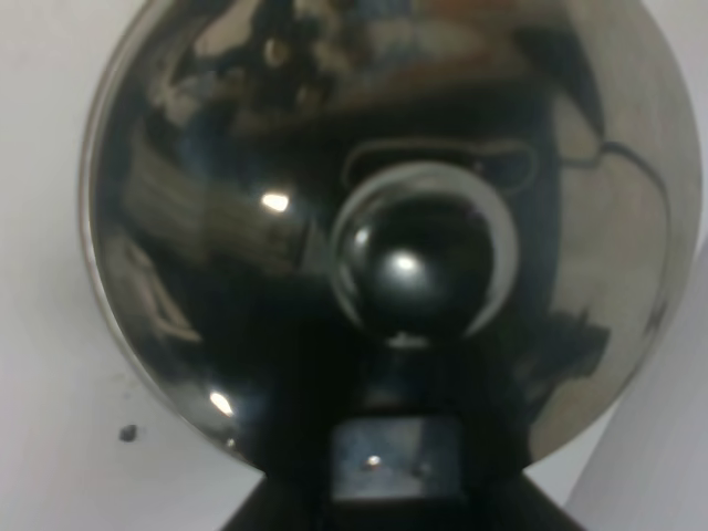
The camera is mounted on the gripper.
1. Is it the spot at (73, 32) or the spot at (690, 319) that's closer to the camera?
the spot at (73, 32)
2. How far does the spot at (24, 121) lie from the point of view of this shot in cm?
18.4 centimeters
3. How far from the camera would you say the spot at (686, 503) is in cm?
48.5 centimeters
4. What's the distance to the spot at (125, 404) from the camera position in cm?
26.2 centimeters
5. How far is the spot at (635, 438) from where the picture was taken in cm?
51.2 centimeters
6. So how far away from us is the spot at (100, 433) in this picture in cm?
26.3 centimeters
